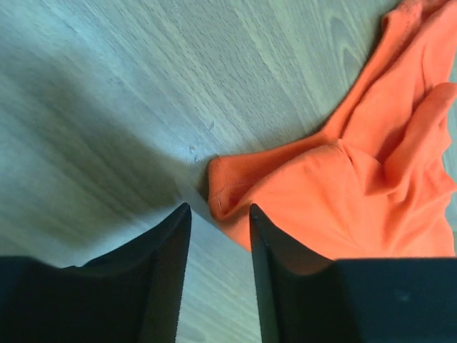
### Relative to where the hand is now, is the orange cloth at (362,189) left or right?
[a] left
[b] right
b

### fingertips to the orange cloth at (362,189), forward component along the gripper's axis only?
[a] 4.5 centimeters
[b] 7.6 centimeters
a

